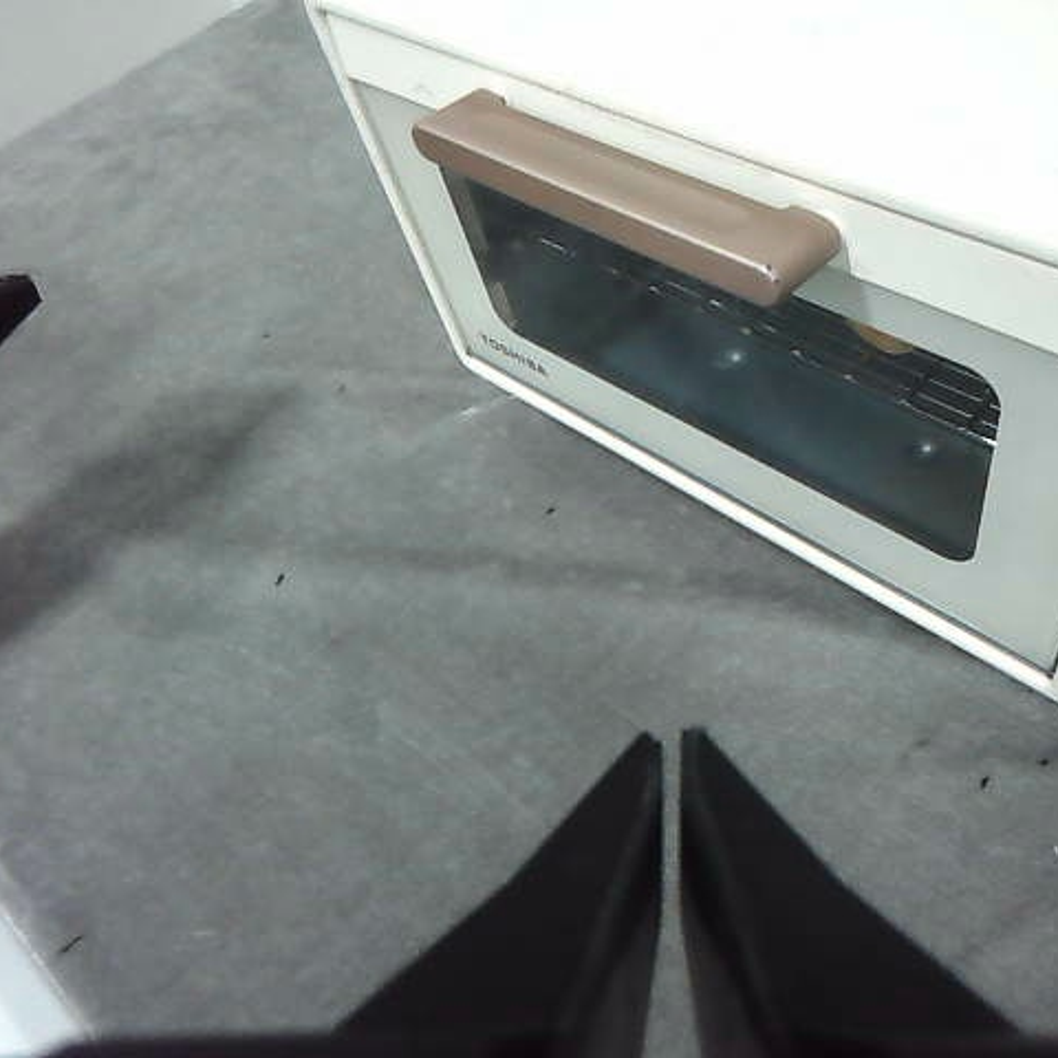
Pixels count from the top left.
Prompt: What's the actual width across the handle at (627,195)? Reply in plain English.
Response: From the image, the width of the handle at (627,195) is estimated at 2.6 centimeters.

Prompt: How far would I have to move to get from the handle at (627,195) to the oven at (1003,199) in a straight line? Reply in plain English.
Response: Between the handle at (627,195) and the oven at (1003,199), the distance is 9.9 centimeters.

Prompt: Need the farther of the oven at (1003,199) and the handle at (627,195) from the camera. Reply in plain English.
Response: Between the oven at (1003,199) and the handle at (627,195), the greater distance from the camera belongs to the handle.

